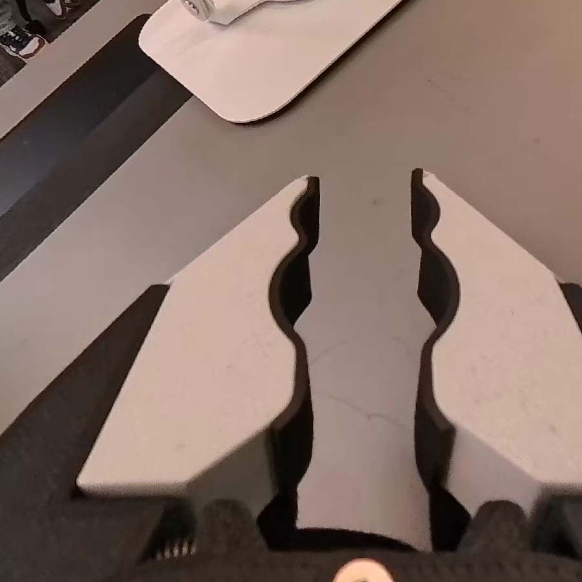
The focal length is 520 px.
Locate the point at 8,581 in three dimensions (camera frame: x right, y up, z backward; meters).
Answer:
(-0.028, -0.029, -0.063)

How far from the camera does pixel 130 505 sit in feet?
0.221

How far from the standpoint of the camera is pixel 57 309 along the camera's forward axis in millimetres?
270

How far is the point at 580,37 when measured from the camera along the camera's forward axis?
0.196m

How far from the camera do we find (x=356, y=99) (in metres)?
0.240

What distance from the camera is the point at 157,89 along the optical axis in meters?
0.318

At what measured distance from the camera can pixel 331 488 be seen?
17.3 centimetres

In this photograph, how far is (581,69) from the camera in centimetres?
18.9

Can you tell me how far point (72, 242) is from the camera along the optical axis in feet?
0.944

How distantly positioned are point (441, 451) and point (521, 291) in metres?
0.033

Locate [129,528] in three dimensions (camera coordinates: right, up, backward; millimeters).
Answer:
(-17, -26, -65)

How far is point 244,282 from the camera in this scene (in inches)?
3.80

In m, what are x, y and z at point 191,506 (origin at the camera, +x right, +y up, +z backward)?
(-0.011, -0.025, -0.068)
